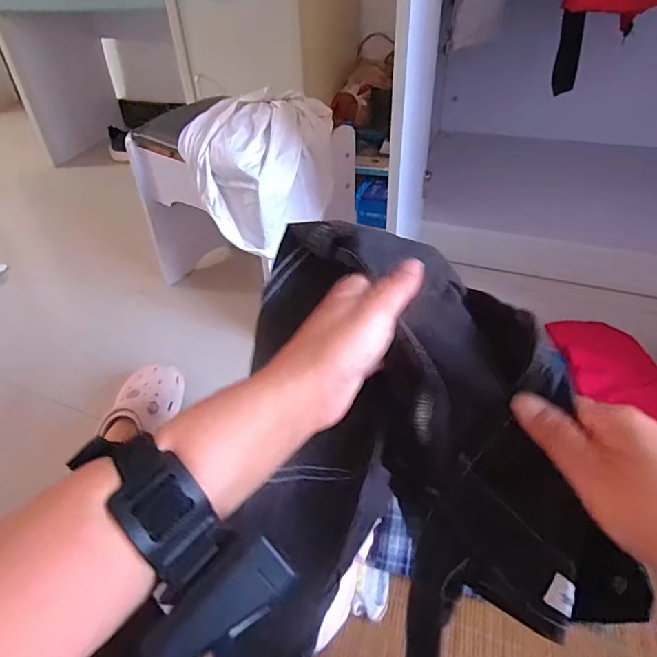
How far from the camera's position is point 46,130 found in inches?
57.54

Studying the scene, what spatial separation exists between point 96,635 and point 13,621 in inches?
1.52

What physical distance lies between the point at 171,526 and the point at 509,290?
1.360 meters

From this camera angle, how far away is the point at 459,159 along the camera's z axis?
1432 mm

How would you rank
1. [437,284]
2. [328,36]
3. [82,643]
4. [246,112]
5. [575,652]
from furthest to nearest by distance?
[328,36] → [246,112] → [575,652] → [437,284] → [82,643]

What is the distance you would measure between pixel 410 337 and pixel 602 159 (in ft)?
4.071

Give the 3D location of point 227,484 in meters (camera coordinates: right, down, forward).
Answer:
(-0.052, 0.075, 0.252)

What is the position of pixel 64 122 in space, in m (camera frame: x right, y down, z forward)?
(-0.899, -0.699, 1.514)

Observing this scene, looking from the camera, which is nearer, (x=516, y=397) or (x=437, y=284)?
(x=516, y=397)

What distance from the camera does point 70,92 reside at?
4.894 feet

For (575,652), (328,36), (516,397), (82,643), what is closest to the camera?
(82,643)

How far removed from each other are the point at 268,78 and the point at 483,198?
2.348ft

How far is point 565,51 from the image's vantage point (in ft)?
3.278

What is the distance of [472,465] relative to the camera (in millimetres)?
305

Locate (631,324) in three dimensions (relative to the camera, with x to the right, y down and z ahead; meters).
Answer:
(0.726, -0.022, 1.272)

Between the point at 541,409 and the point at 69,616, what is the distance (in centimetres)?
24.5

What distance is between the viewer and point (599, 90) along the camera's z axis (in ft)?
3.723

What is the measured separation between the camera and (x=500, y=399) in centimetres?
29.9

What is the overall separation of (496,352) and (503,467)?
0.064 metres

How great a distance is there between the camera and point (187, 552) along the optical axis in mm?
239

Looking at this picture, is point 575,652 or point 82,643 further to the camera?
point 575,652

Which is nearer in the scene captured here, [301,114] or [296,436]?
[296,436]

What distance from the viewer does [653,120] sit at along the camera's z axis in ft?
3.908
